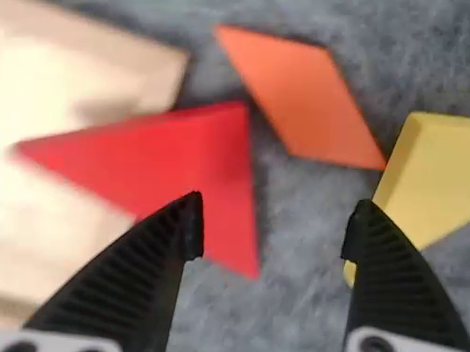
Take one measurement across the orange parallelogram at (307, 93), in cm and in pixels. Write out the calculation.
Actual size ≈ 2.8 cm
Endpoints: (267, 117), (341, 73)
Size in pixels = √((341 - 267)² + (117 - 73)²) = 86 px
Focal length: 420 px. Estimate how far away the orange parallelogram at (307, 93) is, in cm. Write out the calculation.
Distance = focal length × actual size / size in pixels = 420 × 2.8 / 86 = 13.7 cm
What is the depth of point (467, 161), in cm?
13.9
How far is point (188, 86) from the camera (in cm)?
14.9
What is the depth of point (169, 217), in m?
0.112
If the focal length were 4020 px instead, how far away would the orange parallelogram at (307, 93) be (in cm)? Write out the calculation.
Distance = focal length × actual size / size in pixels = 4020 × 2.8 / 86 = 130.9 cm
